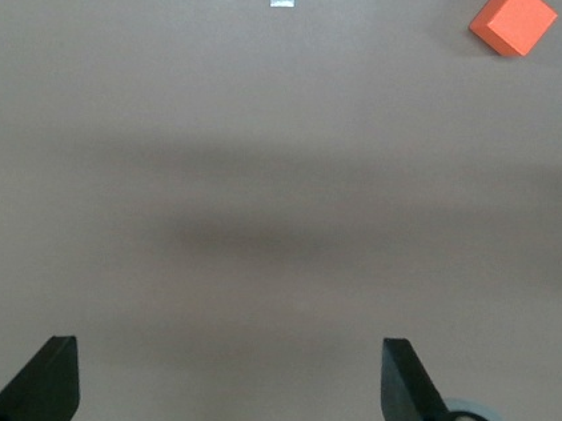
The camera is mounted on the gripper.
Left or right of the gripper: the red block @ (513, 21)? right
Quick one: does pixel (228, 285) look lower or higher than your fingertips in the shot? higher
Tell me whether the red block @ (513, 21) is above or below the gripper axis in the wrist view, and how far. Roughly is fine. up: 16 cm
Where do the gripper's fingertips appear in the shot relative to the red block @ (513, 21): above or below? below
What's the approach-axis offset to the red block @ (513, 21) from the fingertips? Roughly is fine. 34 cm
